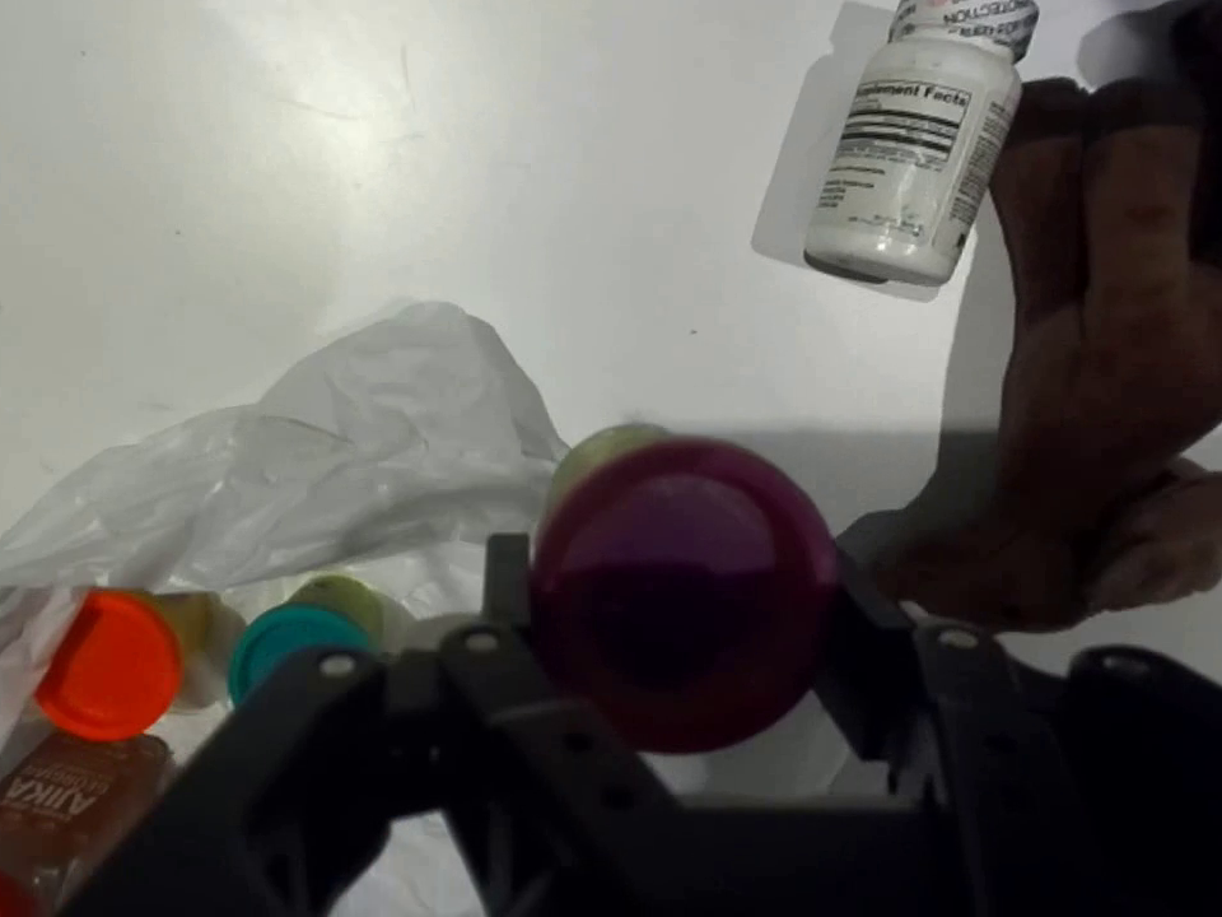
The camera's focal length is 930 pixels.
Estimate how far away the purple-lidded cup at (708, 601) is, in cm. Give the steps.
Physical size ~ 4.8 cm
Edge pixels: (534, 558), (825, 631)
Apparent size = sqrt((825 - 534)**2 + (631 - 558)**2) = 300 px
Distance = focal length * physical size / apparent size = 930 * 4.8 / 300 = 14.9 cm
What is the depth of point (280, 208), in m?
0.329
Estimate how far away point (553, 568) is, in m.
0.149
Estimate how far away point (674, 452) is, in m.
0.148
